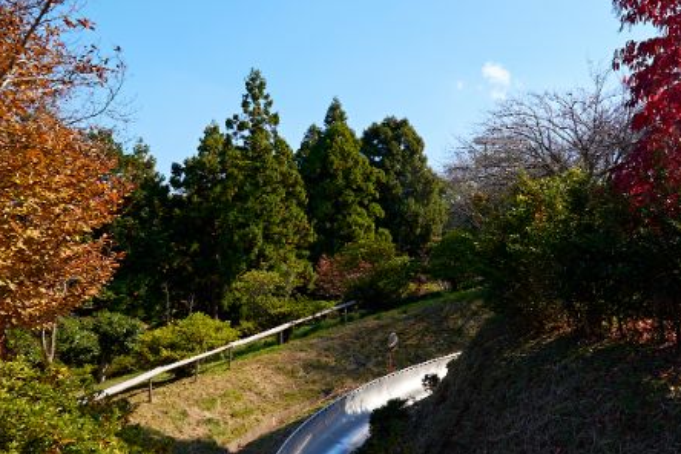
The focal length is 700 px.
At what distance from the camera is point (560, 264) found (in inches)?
391

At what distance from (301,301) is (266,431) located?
12507 millimetres

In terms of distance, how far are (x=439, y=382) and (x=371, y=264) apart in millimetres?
17593

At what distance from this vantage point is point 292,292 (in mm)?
31357

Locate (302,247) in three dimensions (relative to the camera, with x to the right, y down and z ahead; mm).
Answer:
(-1744, 1034, 34484)

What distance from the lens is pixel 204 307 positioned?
34.0m

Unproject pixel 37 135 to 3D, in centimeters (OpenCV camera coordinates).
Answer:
(-415, -125, 1007)

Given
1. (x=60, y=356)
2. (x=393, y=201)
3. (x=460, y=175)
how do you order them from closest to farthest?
(x=60, y=356), (x=460, y=175), (x=393, y=201)

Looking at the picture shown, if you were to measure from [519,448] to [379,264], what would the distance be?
72.9 ft

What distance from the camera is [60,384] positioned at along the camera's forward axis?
770 cm

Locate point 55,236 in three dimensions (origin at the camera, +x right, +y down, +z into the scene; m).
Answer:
(-3.79, 0.14, 9.74)

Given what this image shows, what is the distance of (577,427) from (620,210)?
309 centimetres

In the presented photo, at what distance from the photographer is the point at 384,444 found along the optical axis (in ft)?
42.2

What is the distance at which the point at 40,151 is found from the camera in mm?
9340

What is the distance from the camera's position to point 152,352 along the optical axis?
73.2 ft

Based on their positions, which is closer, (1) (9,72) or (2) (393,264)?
(1) (9,72)

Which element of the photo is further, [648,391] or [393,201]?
[393,201]

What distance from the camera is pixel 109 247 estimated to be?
1021 inches

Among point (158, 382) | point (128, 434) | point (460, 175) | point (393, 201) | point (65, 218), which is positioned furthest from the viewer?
point (393, 201)

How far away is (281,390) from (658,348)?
1283cm

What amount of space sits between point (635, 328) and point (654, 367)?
3.87 feet

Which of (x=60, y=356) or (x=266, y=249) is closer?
(x=60, y=356)

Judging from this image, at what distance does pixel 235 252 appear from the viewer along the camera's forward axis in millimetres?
30808
